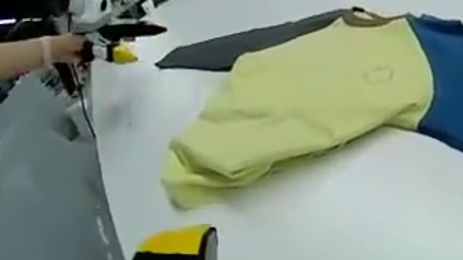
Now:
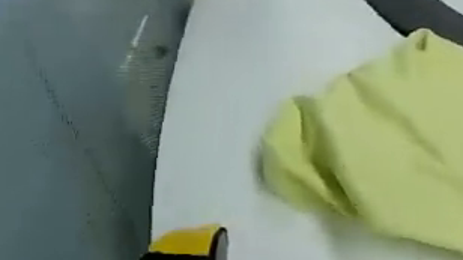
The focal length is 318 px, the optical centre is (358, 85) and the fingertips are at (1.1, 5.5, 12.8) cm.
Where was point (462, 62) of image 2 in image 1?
[273, 55]
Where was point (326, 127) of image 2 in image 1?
[189, 146]
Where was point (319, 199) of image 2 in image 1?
[208, 187]
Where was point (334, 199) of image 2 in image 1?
[215, 181]
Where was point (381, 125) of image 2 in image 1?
[230, 125]
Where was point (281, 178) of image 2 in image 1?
[183, 191]
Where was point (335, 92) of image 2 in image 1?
[195, 129]
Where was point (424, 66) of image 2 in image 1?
[245, 76]
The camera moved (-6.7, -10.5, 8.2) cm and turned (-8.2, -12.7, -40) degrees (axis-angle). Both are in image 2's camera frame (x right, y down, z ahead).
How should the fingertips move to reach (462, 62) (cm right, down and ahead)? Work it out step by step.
Same point in image 1: (273, 55)
Lens distortion: small
Without the rotation = (273, 55) rotated by (8.2, 12.7, 40) degrees = (393, -12)
Shift in y = -12 - 62 = -74 px
Pixels from centre = -12 - 85 = -97 px
Depth = (focal length * move down - pixels from centre * move ahead) / shift = (318 * (-10.5) - (-97) * 8.2) / (-74) = (-3339 - (-795.4)) / (-74) = -2543.6 / (-74) = 34.4 cm
Right of the camera: about 11.7 cm
Down from the camera: about -2.5 cm
Offset = (right, down, depth) - fingertips = (11.7, -2.5, 34.4) - (1.1, 5.5, 12.8) = (10.6, -8.0, 21.6) cm
Between the fingers? no
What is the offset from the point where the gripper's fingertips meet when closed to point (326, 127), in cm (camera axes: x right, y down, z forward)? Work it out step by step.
Same point in image 1: (189, 146)
Lens distortion: too large to triangulate
Estimated depth: about 21.2 cm
Right of the camera = (x - centre x) * depth / focal length = (326 - 358) * 21.2 / 318 = -2.1 cm
Down from the camera = (y - centre y) * depth / focal length = (127 - 85) * 21.2 / 318 = 2.8 cm
Offset = (right, down, depth) - fingertips = (-2.1, 2.8, 21.2) - (1.1, 5.5, 12.8) = (-3.2, -2.7, 8.4) cm
Between the fingers? no
